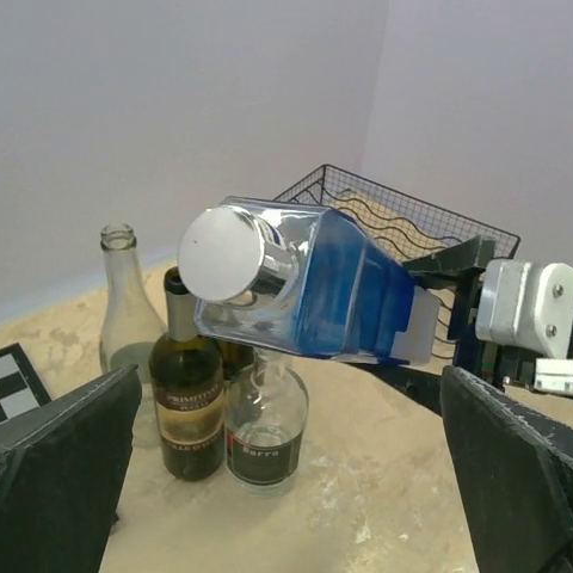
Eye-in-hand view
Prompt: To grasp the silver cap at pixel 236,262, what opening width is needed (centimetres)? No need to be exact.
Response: 4 cm.

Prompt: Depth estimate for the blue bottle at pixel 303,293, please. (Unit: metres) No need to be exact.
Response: 0.19 m.

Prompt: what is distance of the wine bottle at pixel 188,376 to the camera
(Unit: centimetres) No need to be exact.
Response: 50 cm.

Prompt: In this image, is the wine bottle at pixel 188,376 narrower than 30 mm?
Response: No.

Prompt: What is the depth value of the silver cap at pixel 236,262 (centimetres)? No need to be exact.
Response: 17 cm.

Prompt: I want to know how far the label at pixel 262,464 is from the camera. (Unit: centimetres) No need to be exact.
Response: 55 cm.

